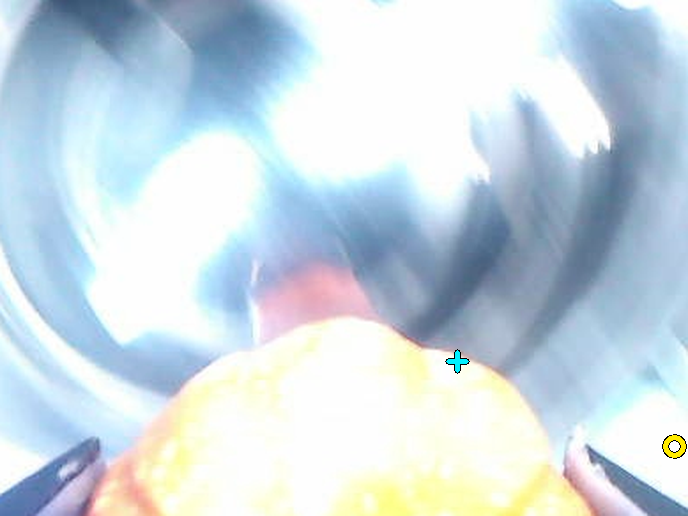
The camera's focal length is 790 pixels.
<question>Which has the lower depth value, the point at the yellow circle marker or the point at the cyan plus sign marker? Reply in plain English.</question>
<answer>The point at the cyan plus sign marker is nearer.</answer>
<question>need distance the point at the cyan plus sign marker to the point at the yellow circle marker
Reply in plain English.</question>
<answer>About 23.1 cm.</answer>
